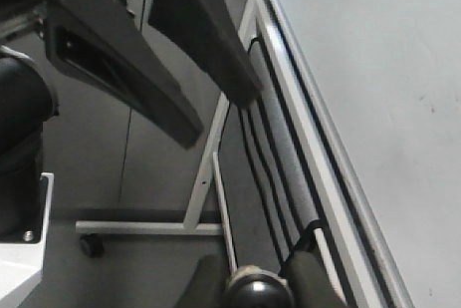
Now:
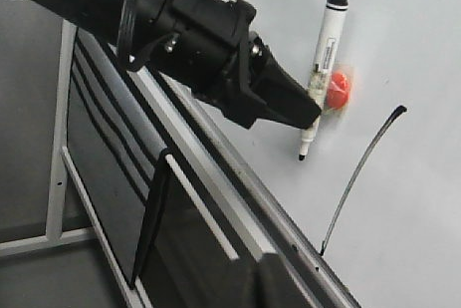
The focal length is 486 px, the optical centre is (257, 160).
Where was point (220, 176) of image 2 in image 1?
[374, 296]
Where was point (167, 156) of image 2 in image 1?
[316, 231]
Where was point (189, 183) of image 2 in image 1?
[335, 276]
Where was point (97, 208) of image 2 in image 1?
[233, 229]
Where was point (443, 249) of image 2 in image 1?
out of view
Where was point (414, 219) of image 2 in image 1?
out of view
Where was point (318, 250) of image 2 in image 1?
out of view
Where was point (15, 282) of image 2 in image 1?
[148, 261]
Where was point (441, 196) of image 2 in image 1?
out of view
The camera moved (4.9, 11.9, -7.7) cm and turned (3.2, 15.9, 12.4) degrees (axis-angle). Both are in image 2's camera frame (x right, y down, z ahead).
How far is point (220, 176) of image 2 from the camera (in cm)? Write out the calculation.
In image 1: (374, 296)
Lens distortion: small
Corrected for the turn = (374, 296) rotated by (-3.2, -15.9, -12.4) degrees = (267, 307)
Shift in y = 307 - 176 = 131 px
Pixels from centre = 307 - 160 = 147 px
Depth = (focal length * move down - pixels from centre * move ahead) / shift = (486 * 11.9 - 147 * (-7.7)) / 131 = (5783.4 - (-1131.9)) / 131 = 6915.3 / 131 = 52.8 cm
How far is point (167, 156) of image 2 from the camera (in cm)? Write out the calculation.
In image 1: (316, 231)
Lens distortion: small
Corrected for the turn = (316, 231) rotated by (-3.2, -15.9, -12.4) degrees = (198, 259)
Shift in y = 259 - 156 = 103 px
Pixels from centre = 259 - 160 = 99 px
Depth = (focal length * move down - pixels from centre * move ahead) / shift = (486 * 11.9 - 99 * (-7.7)) / 103 = (5783.4 - (-762.3)) / 103 = 6545.7 / 103 = 63.6 cm
